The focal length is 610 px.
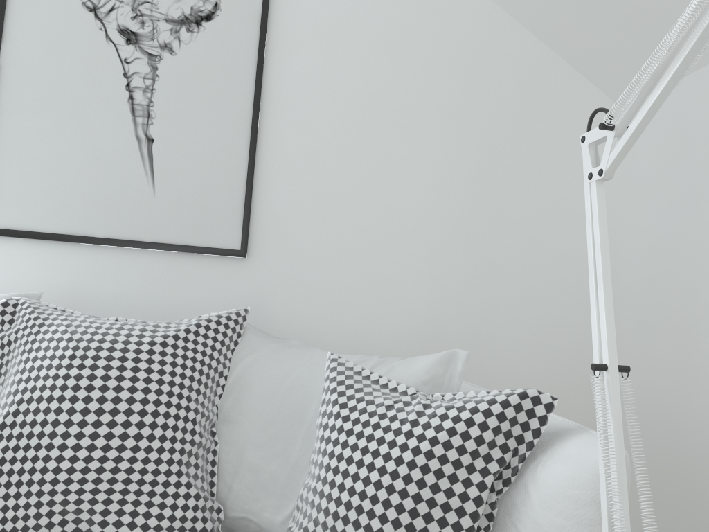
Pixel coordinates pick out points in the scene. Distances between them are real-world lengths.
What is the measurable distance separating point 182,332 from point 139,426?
0.71 ft

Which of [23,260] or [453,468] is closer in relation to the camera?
[453,468]

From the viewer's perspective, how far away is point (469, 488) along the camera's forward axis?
0.89 metres

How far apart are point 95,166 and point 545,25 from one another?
1.39m

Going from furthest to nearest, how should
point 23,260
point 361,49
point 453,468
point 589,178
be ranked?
point 361,49 > point 23,260 > point 453,468 > point 589,178

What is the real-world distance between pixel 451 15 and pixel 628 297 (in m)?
1.02

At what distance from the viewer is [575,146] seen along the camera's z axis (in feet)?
6.38

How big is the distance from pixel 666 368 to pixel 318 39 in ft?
4.45

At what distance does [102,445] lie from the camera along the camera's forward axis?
1.09m

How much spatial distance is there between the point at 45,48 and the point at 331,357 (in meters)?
1.22

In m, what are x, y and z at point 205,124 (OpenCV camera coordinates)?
(-0.42, -0.40, 1.74)

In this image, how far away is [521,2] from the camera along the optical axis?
1.85 metres

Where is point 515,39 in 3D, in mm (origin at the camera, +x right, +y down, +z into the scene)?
(506, -710, 1929)

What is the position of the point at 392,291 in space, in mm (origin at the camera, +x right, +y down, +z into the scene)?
(112, 75, 1816)

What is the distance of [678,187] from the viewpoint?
1683mm

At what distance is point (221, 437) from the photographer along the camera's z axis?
125cm

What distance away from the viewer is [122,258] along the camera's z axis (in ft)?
5.55

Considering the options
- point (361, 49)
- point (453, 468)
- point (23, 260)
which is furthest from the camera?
point (361, 49)

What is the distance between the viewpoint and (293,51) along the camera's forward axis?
1.81 meters

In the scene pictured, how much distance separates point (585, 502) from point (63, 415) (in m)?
0.88

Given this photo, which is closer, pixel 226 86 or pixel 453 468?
pixel 453 468

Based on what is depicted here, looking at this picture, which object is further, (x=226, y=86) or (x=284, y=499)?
(x=226, y=86)

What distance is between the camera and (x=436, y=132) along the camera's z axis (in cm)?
187
